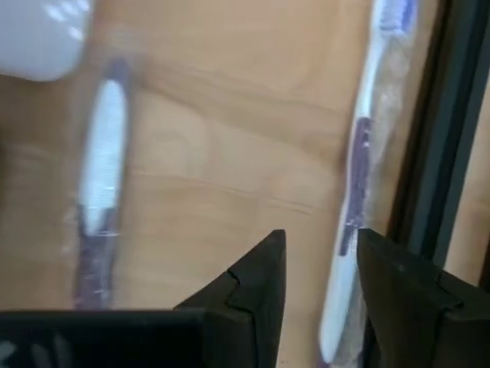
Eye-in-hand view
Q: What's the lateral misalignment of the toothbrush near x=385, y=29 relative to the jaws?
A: Right 33 millimetres.
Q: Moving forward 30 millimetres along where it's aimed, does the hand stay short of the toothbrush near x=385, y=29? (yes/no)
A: Yes.
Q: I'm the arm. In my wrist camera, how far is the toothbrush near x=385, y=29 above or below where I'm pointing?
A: Up 70 millimetres.
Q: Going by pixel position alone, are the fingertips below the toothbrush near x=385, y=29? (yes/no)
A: Yes.
